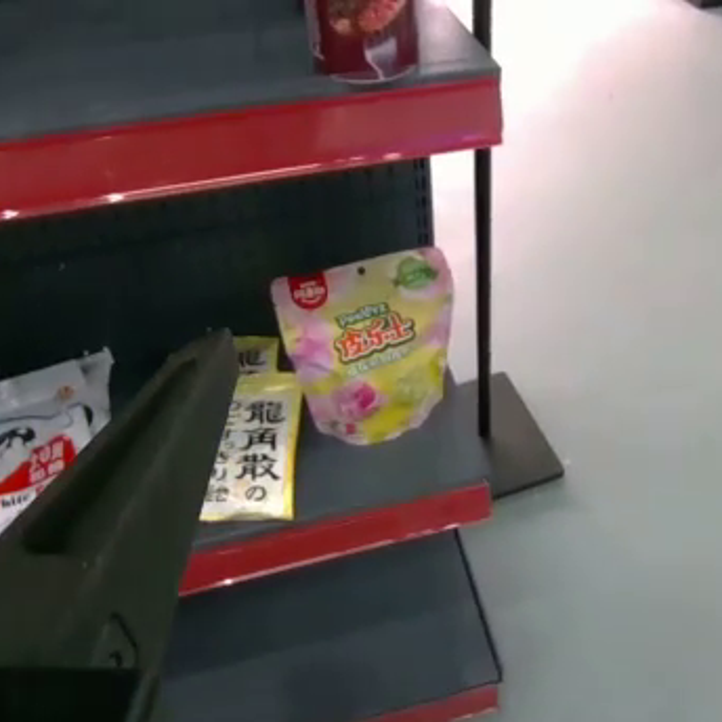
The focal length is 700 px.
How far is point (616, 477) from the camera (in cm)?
132.8
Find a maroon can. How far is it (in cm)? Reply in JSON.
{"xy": [370, 51], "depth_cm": 39.4}
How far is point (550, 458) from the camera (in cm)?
132.6
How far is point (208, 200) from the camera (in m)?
0.767
